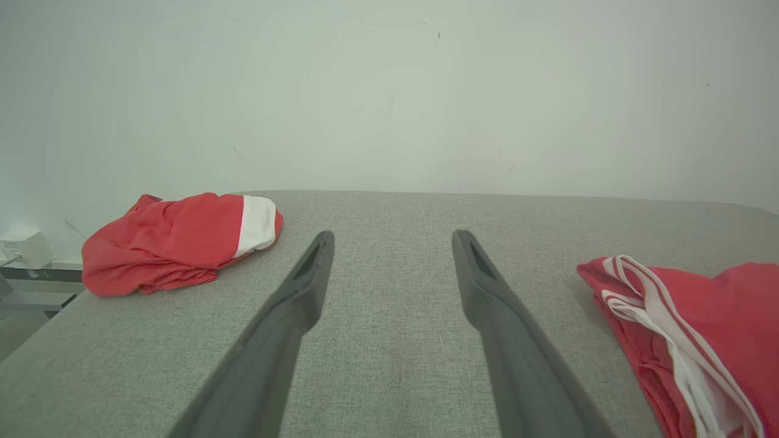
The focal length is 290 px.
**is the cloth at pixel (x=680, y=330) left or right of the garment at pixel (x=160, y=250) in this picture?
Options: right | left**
right

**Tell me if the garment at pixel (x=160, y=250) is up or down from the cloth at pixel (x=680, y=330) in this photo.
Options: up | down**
up

